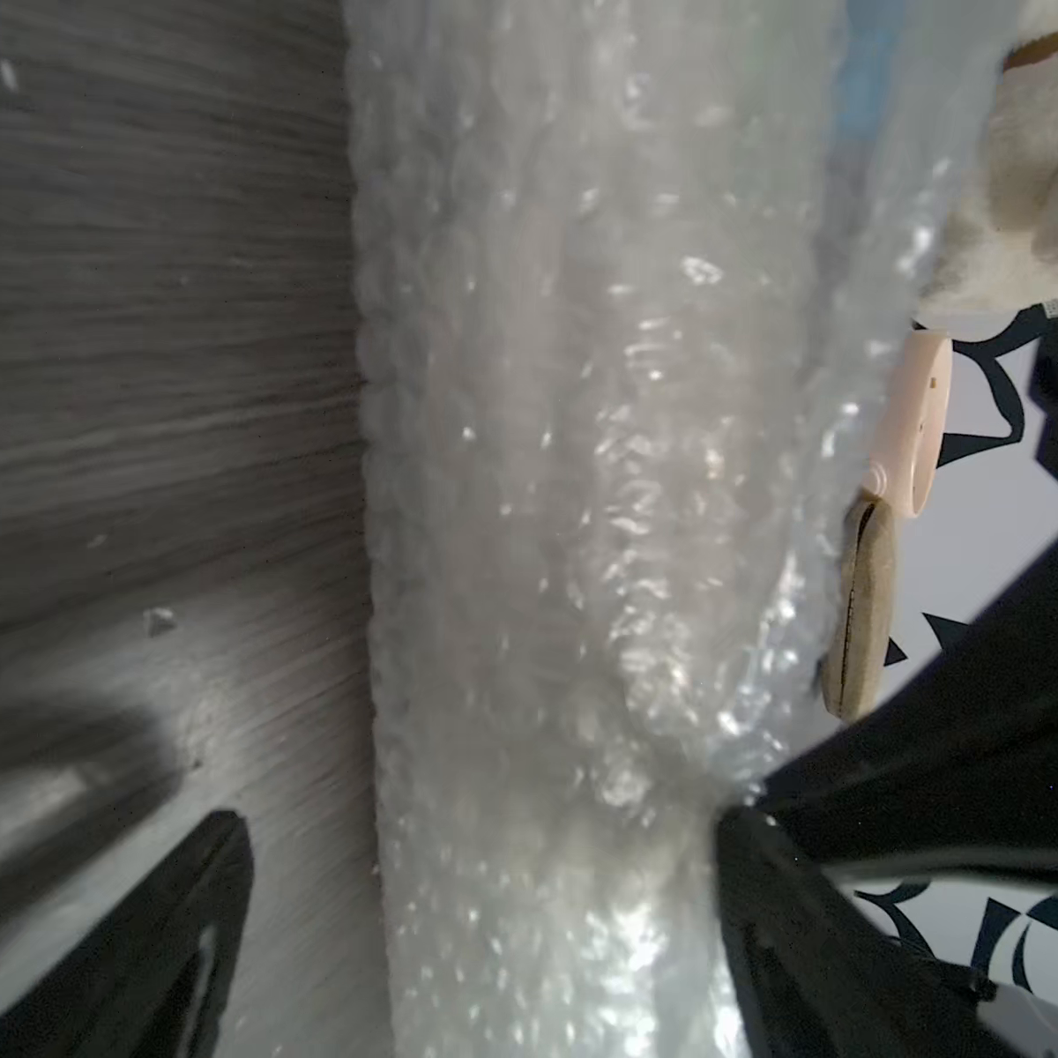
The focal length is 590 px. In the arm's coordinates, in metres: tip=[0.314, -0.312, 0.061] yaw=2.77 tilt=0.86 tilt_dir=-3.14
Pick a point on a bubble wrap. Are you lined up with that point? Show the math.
Bubble wrap: at (656, 189)
Where the gripper would land if lowered vertically: (320, 752)
Offset right in the image ≈ 0.005 m
Offset up in the image ≈ 0.089 m
Image right, in the arm's axes = (cos(yaw), sin(yaw)) = (cos(2.77), sin(2.77)) = (-0.932, 0.363)
Image up, in the arm's axes = (-sin(yaw), cos(yaw)) = (-0.363, -0.932)
Move = offset right × image right + offset up × image up = 0.005 × (-0.932, 0.363) + 0.089 × (-0.363, -0.932) = (-0.037, -0.081) m
Goal = tip + move = (0.314, -0.312) + (-0.037, -0.081) = (0.277, -0.393) m
Length of the move = √((-0.037)² + (-0.081)²) = 0.089 m
Lined up (within 0.02 m)? 0.089 ≥ 0.02, so no
